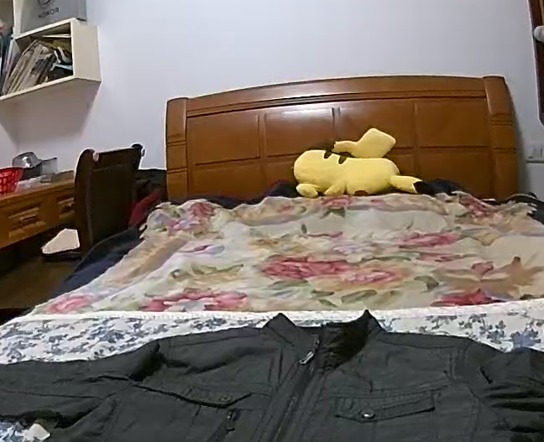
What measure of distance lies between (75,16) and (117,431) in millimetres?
2038

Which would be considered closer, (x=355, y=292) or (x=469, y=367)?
(x=469, y=367)

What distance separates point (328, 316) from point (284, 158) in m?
1.260

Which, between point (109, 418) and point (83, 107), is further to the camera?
point (83, 107)

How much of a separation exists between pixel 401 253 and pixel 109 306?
71.1 centimetres

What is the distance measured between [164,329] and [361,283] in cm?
41.7

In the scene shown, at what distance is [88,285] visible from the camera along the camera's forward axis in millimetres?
1246

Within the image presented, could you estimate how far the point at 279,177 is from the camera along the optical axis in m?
2.056

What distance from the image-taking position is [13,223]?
1.756m

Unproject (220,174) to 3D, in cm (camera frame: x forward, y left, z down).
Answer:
(211.8, 20.8, -19.3)

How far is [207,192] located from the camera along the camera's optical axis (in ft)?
6.936

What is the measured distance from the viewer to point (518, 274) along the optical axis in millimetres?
954

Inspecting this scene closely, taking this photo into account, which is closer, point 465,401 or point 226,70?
point 465,401

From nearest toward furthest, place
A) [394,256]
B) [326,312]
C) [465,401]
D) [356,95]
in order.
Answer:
[465,401] → [326,312] → [394,256] → [356,95]

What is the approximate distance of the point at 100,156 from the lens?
1553 millimetres

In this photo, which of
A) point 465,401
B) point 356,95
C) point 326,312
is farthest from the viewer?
point 356,95

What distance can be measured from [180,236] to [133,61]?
0.993 metres

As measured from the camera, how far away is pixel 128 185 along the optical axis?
1830mm

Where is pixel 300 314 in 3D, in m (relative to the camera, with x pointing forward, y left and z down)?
(0.892, -0.050, 0.161)

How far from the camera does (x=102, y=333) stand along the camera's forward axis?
87.4cm

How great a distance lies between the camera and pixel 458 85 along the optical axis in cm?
197.1

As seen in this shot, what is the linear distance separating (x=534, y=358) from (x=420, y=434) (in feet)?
0.588

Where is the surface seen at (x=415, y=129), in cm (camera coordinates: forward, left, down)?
(197.2, -55.2, -36.9)
